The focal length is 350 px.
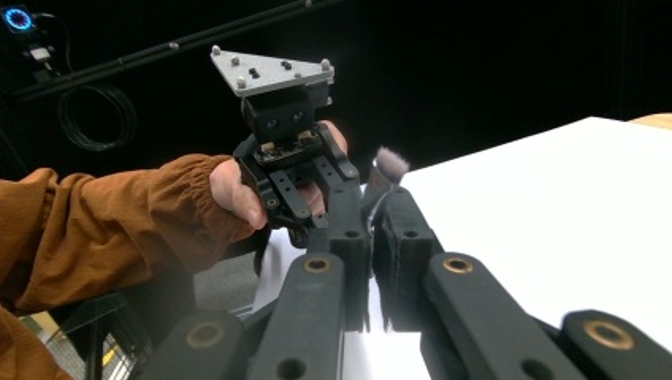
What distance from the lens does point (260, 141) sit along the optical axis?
0.246m

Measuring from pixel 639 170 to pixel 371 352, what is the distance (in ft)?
1.087

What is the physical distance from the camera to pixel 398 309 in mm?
82

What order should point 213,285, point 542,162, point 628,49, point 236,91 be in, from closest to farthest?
point 236,91
point 542,162
point 628,49
point 213,285

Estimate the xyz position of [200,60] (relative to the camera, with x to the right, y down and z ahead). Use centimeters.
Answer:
(-36.3, -34.5, 92.1)

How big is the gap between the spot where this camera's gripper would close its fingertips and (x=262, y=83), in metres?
0.140

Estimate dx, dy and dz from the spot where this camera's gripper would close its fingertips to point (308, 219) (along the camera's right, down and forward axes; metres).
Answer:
(-0.025, 0.011, 0.092)

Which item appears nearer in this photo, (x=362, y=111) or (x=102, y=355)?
(x=362, y=111)

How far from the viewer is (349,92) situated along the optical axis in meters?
0.886

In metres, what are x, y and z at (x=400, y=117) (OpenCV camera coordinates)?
(0.170, -0.187, 0.905)

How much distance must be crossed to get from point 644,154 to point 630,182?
70mm

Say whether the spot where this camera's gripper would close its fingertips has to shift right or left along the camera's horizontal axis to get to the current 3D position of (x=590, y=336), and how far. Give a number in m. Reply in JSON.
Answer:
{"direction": "right", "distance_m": 0.031}

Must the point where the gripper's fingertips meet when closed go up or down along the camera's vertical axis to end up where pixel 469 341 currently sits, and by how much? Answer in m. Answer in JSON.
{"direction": "down", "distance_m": 0.017}

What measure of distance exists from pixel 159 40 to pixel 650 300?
3.482 feet

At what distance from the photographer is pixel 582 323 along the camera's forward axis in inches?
2.21

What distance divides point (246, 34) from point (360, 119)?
354 millimetres

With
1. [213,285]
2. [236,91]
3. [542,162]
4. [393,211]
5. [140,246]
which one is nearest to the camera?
[393,211]

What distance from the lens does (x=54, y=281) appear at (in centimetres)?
36.7

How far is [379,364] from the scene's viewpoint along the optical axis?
0.765 ft

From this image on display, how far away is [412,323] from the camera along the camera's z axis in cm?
8.3

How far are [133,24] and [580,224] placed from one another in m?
1.050

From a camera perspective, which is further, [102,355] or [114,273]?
[102,355]

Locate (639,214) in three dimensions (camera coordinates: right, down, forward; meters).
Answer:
(0.259, 0.022, 0.291)

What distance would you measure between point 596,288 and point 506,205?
135 millimetres

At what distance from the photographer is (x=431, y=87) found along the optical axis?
2.879 ft

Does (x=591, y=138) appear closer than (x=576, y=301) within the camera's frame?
No

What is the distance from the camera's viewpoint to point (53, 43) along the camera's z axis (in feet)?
2.928
